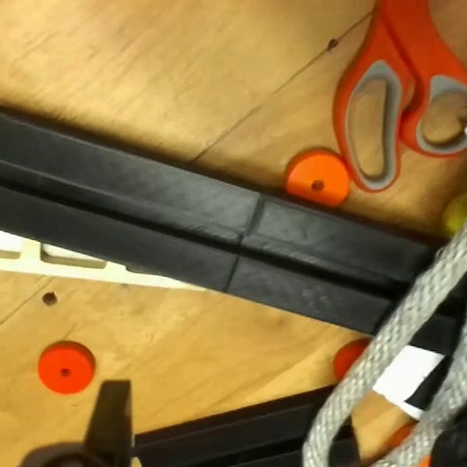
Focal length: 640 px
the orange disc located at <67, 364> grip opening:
37 millimeters
